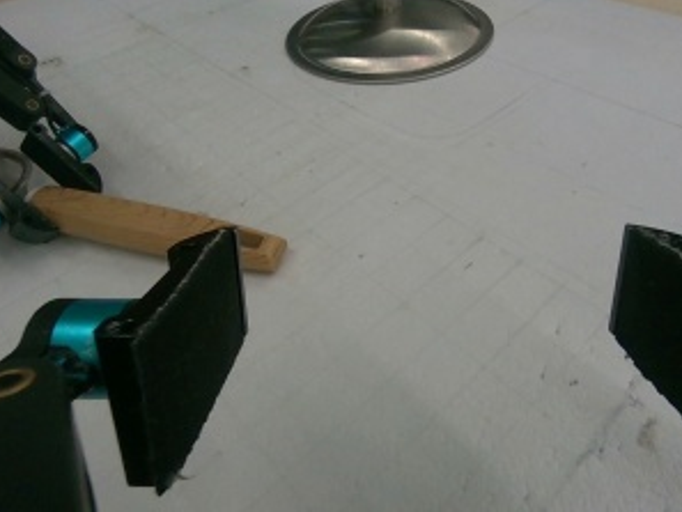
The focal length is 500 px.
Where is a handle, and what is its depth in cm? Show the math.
Location: (125, 223)
Endpoints: (152, 254), (161, 207)
Span in pixels = √((161 - 152)² + (254 - 207)²) = 48 px
Physical span ≈ 2.1 cm
Distance from the camera = focal length × physical span / span in pixels = 500 × 2.1 / 48 = 21.9 cm
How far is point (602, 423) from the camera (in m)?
0.154
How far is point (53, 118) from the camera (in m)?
0.236
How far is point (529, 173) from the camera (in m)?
0.241
